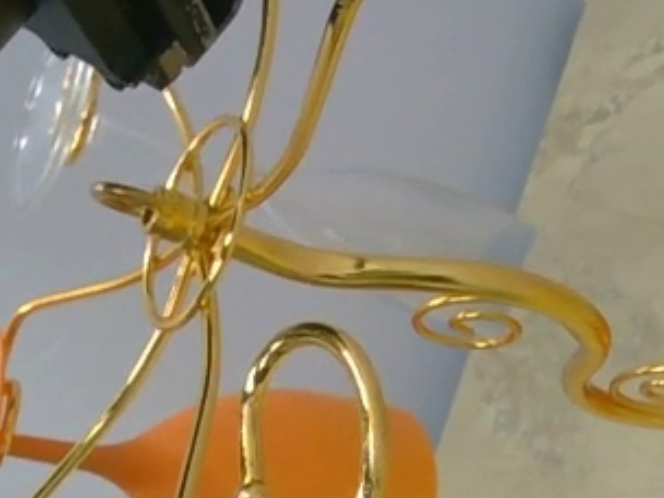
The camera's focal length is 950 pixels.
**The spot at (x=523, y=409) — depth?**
roughly 0.592 metres

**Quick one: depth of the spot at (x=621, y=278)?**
roughly 0.560 metres

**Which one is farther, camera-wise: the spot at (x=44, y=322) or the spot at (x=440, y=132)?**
the spot at (x=440, y=132)

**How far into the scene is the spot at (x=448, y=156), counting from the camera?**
roughly 0.675 metres

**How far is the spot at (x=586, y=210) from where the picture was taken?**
roughly 0.607 metres

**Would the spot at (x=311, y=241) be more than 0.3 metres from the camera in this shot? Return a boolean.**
true

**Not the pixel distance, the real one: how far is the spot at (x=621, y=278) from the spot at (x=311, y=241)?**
roughly 0.199 metres

